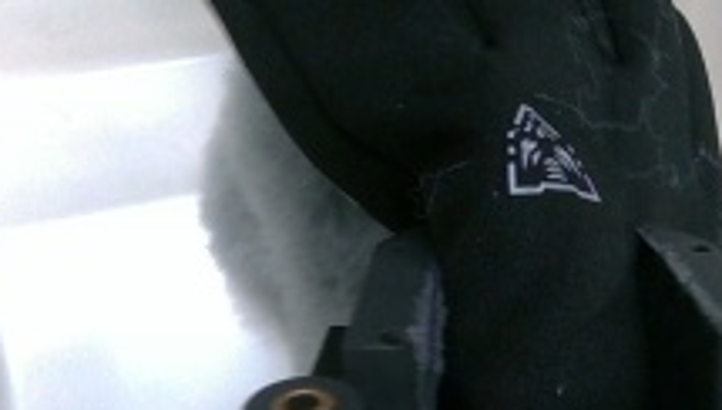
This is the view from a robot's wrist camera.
Who's closer to the camera, the black glove at 471,126 or the surface at 21,337?
Answer: The black glove at 471,126, I think.
How far does the camera sit from the surface at 629,394? Roughly is fine.
Answer: 81 mm from the camera.
From where this photo was taken, how far away is the surface at 68,48? Roughly is fine.
Answer: It's roughly 232 mm from the lens.
So how far away from us is the surface at 686,398 in this picture? Roughly is fine.
Answer: It's roughly 74 mm from the lens.
The surface at 491,384 is how far from the camera? Roughly is fine.
Answer: Looks like 84 mm.
camera to the surface at 203,374 distance pls
Roughly is fine.
Answer: Roughly 203 mm from the viewpoint.
